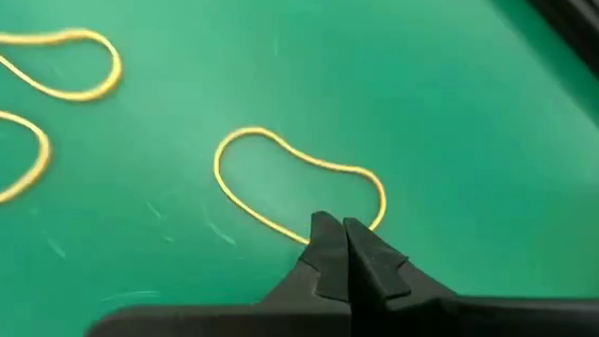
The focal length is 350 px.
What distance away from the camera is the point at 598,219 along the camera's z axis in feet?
0.561

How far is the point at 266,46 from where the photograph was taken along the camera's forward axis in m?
0.171

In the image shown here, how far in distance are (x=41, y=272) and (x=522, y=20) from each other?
0.270 meters

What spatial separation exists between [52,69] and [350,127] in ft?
0.441

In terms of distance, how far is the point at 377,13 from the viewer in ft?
0.609

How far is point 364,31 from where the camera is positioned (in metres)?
0.181

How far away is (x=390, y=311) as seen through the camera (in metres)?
0.063

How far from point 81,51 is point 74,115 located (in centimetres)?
3.1

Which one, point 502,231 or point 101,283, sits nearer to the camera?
point 101,283

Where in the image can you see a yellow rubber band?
(282, 176)

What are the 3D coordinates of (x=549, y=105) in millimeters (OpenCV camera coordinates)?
(138, -35, 186)

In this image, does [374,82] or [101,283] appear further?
[374,82]

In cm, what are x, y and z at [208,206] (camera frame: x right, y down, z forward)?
(-3.8, 1.6, 14.6)

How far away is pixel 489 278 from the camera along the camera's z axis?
15.5 centimetres

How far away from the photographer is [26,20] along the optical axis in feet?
0.514

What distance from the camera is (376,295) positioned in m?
0.071

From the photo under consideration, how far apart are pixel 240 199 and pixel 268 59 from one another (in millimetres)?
70

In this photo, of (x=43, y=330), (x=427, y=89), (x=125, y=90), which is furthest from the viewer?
(x=427, y=89)
